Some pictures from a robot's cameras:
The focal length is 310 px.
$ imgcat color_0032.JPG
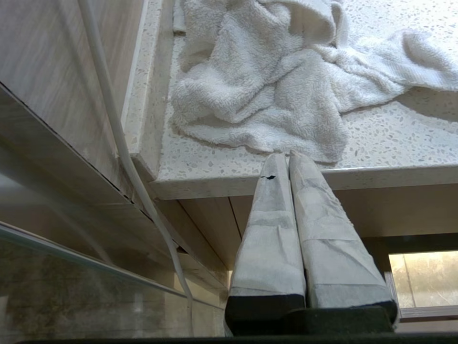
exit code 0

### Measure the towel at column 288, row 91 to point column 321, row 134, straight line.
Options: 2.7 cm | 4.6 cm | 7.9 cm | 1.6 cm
4.6 cm

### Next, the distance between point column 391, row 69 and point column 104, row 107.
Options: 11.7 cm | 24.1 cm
24.1 cm

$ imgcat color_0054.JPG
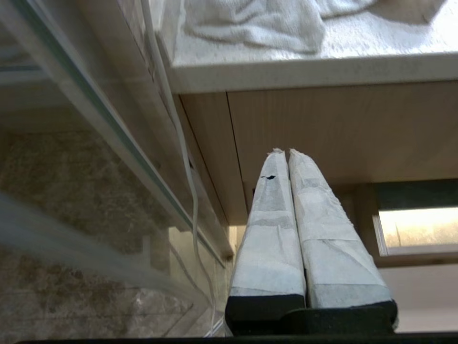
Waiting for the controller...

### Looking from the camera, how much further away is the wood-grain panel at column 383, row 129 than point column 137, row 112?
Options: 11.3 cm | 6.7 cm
11.3 cm

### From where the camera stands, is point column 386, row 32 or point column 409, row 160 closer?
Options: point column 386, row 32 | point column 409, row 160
point column 386, row 32

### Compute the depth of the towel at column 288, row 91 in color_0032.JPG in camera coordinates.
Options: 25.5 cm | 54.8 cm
25.5 cm

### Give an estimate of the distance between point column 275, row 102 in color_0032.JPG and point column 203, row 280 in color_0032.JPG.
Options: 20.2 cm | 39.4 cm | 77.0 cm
39.4 cm

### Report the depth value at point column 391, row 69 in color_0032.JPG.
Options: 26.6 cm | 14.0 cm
26.6 cm

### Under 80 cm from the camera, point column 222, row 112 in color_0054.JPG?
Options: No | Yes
Yes

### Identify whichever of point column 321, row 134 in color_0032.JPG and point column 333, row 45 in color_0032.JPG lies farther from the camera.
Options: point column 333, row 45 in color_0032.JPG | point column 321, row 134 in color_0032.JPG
point column 333, row 45 in color_0032.JPG

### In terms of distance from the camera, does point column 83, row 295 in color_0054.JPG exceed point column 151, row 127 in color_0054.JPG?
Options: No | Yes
Yes

